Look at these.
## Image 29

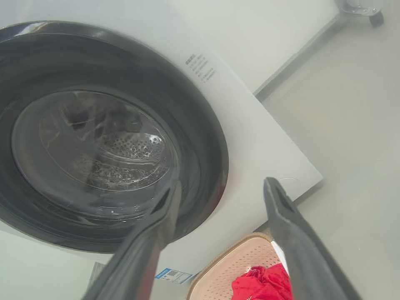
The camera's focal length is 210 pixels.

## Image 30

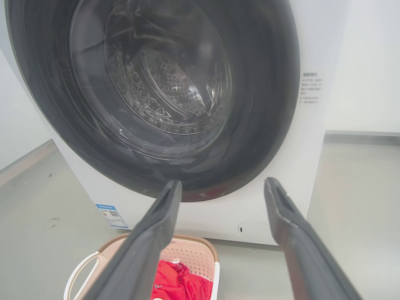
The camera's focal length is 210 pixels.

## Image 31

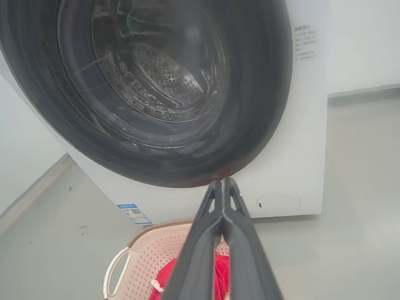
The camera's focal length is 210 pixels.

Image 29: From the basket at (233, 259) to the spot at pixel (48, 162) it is 0.45 meters.
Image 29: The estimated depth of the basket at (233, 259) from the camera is 0.48 meters.
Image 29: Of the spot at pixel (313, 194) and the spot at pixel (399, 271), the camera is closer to the spot at pixel (399, 271).
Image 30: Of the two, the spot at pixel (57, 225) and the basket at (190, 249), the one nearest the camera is the basket at (190, 249).
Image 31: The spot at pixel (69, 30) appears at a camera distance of 0.35 meters.
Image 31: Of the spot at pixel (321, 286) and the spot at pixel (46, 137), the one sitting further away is the spot at pixel (46, 137).
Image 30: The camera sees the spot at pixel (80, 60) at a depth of 0.37 meters.
